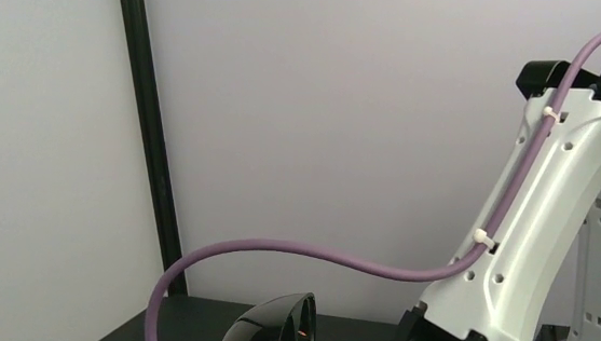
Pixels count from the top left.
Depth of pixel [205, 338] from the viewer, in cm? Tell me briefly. From the viewpoint of this photo, pixel [205, 338] is 80.0 cm away.
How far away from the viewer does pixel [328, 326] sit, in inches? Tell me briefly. Pixel [328, 326] has a depth from the camera of 31.6 in.
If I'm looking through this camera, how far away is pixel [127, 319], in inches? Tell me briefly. In this image, the depth of pixel [127, 319] is roughly 35.9 in.
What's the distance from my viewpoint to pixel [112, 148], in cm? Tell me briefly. Pixel [112, 148] has a depth from the camera of 87.3 cm.
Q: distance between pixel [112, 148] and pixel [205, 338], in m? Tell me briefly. Between pixel [112, 148] and pixel [205, 338], the distance is 0.369 m.
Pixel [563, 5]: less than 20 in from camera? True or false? False.
